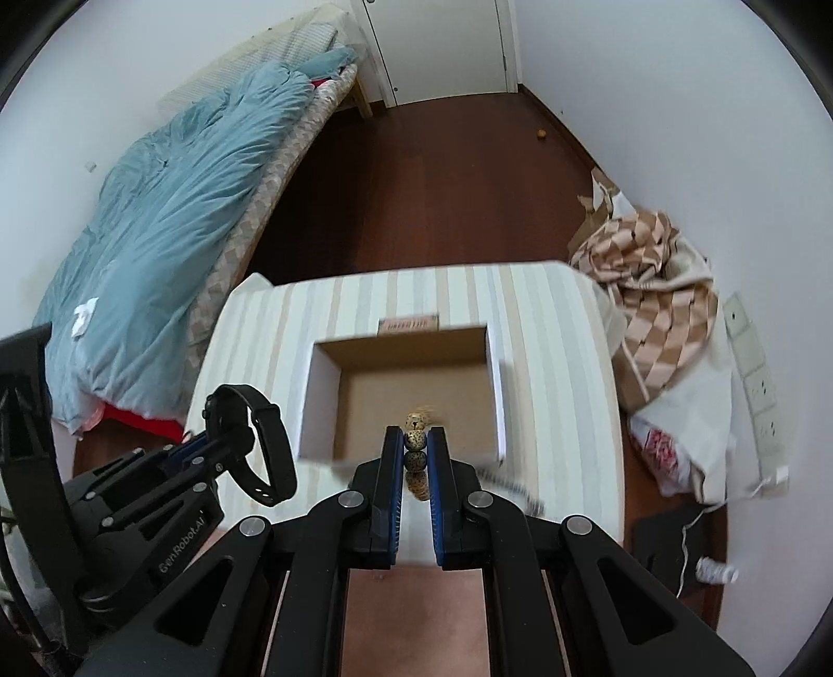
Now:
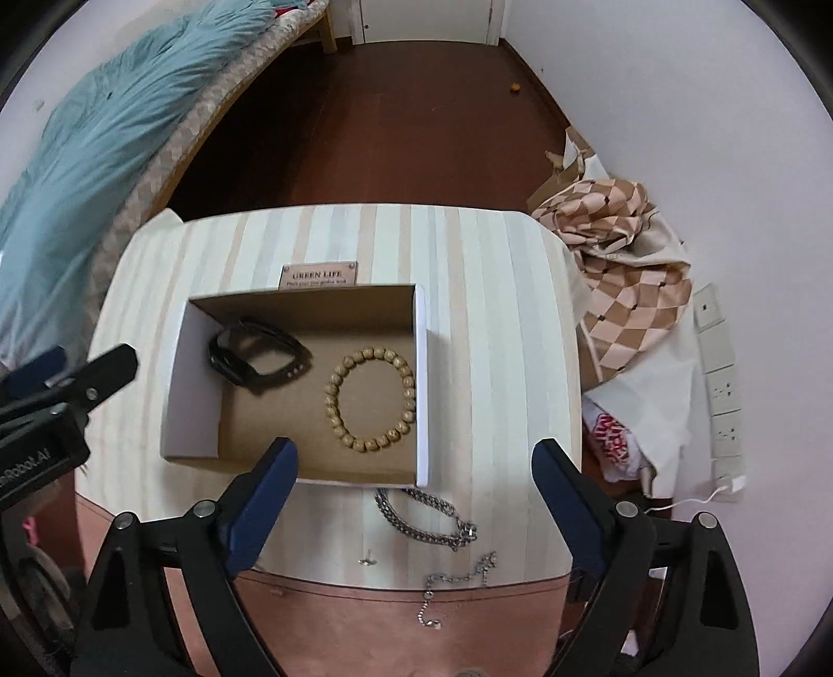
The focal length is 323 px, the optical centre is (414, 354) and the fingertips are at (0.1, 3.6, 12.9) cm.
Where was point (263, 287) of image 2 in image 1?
[366, 334]
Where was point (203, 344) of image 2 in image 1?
[324, 377]
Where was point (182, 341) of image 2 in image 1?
[312, 372]
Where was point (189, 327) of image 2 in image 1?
[316, 362]
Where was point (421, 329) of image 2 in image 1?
[494, 358]
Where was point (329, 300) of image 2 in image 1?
[418, 342]
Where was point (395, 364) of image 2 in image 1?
[473, 387]
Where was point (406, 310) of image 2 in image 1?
[479, 346]
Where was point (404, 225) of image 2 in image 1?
[469, 280]
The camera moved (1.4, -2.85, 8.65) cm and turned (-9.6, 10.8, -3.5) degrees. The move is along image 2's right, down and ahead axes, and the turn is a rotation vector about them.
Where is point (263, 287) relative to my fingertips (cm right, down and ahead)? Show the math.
Match in image 1: (366, 334)
Lens distortion: too large to triangulate
Depth by eye ≈ 27.4 cm
Right of the camera ≈ -14.1 cm
Down from the camera ≈ -6.2 cm
Offset = (right, down, depth) − fingertips = (-14.1, -6.2, 27.4) − (0.1, 3.6, 12.9) = (-14.2, -9.8, 14.5) cm
Between the fingers? no
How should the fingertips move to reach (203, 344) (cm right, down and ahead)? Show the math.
Match in image 1: (324, 377)
Lens distortion: too large to triangulate
Depth by eye ≈ 21.5 cm
Right of the camera ≈ -16.6 cm
Down from the camera ≈ -0.8 cm
Offset = (right, down, depth) − fingertips = (-16.6, -0.8, 21.5) − (0.1, 3.6, 12.9) = (-16.7, -4.4, 8.6) cm
Between the fingers? no
